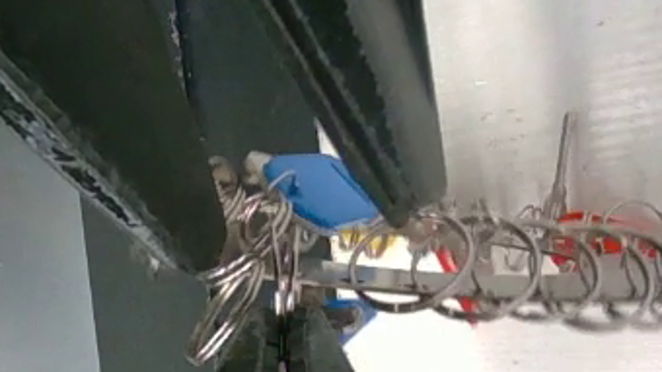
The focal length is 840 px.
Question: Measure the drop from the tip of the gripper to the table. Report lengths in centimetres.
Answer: 19.7 cm

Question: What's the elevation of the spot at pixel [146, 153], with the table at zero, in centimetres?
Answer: 22.3 cm

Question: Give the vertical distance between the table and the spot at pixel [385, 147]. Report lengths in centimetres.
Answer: 21.8 cm

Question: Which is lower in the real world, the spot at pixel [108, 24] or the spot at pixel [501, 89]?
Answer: the spot at pixel [501, 89]

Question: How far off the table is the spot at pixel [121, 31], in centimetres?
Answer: 22.2 cm

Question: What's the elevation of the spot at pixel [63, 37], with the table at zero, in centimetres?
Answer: 23.6 cm

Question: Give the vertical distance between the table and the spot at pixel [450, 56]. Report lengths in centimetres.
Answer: 0.0 cm

